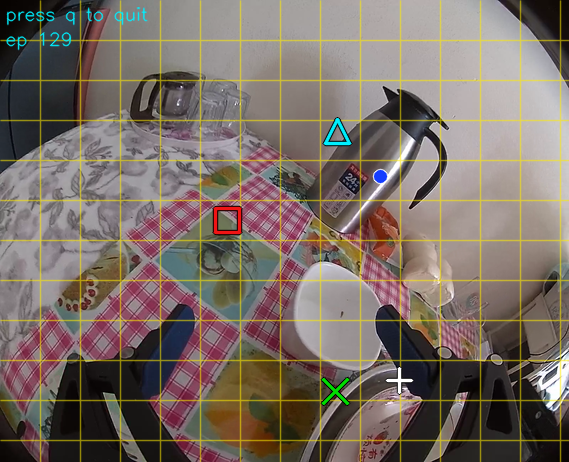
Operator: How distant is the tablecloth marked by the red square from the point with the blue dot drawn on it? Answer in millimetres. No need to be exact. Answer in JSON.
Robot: {"answer_mm": 240}
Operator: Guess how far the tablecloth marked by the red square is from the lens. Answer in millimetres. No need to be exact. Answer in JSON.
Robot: {"answer_mm": 287}
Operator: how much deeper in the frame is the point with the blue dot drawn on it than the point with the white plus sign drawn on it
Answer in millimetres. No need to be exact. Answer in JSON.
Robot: {"answer_mm": 122}
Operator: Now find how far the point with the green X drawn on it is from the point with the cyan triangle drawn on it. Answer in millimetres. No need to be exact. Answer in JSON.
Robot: {"answer_mm": 487}
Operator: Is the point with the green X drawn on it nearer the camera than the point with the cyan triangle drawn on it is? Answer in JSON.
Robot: {"answer": true}
